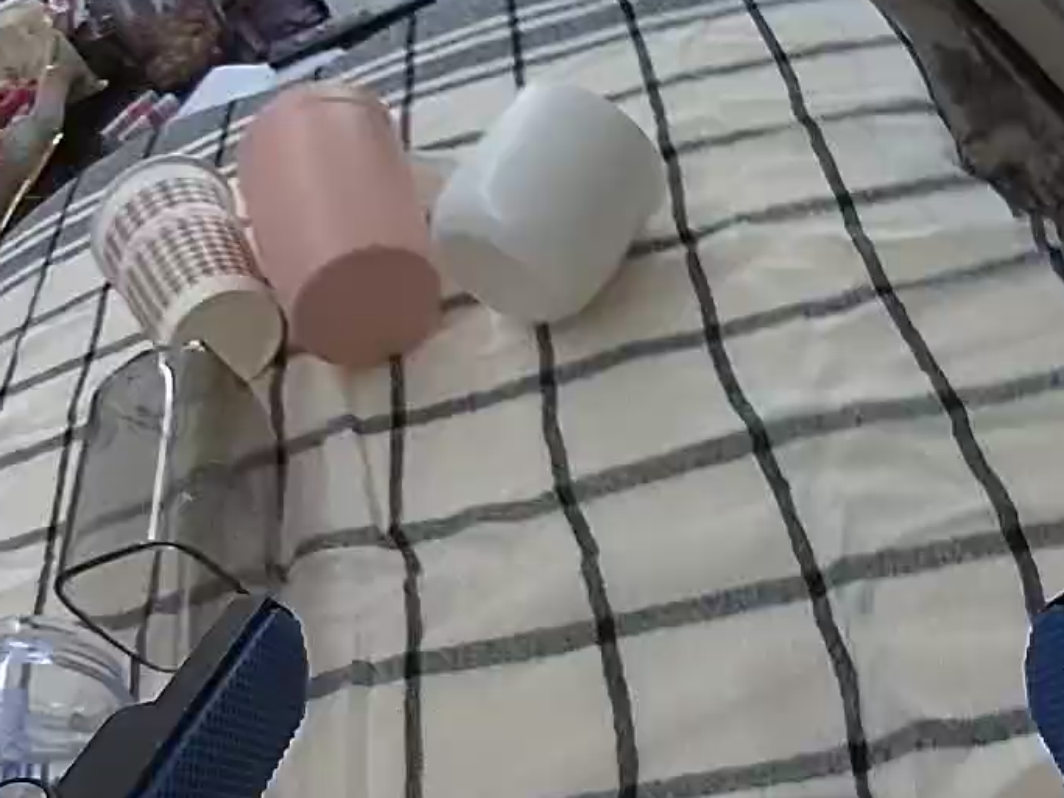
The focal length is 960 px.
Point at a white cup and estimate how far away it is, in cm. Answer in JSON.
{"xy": [542, 206], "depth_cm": 30.9}
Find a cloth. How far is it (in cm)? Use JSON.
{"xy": [664, 593], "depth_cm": 26.3}
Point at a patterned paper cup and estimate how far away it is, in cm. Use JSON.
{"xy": [187, 276], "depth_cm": 33.8}
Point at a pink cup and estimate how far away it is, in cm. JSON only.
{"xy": [326, 178], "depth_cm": 33.8}
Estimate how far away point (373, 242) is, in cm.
31.8
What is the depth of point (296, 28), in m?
0.80
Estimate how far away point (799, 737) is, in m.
0.23
